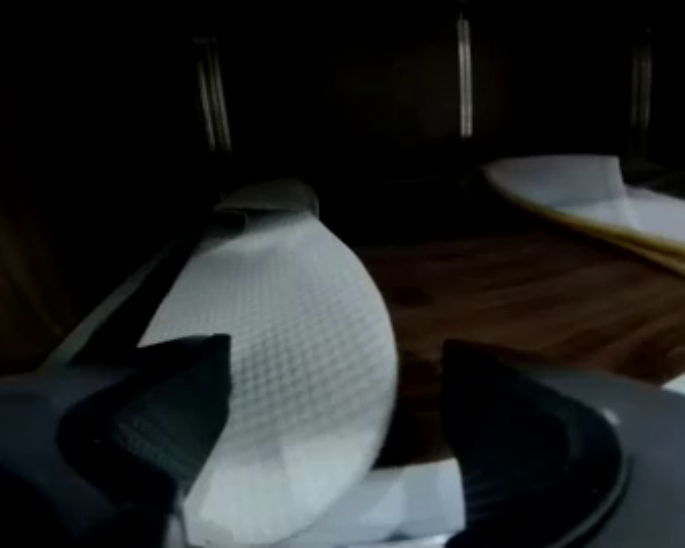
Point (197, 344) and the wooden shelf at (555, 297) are 0.188 metres apart.
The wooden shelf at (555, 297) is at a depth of 0.170 metres.
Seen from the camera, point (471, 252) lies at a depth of 0.227 metres.
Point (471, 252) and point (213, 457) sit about 0.204 metres from each other.
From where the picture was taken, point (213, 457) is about 0.109 metres away.
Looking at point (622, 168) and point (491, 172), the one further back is point (491, 172).
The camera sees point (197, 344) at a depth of 0.087 metres.
